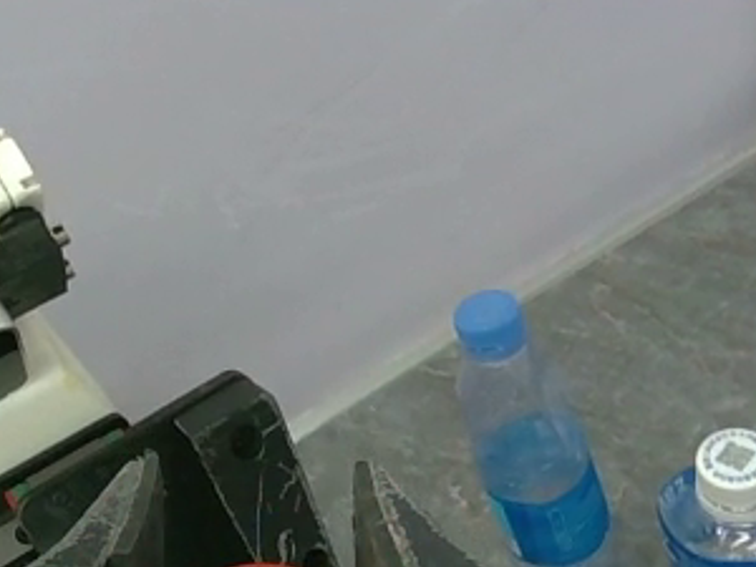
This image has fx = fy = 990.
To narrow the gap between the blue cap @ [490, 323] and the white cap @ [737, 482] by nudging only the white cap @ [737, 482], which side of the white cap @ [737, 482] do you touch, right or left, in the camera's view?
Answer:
right
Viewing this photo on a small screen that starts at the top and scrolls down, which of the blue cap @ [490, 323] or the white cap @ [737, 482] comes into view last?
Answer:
the white cap
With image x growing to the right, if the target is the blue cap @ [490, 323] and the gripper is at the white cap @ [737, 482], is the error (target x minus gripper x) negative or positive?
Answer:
negative
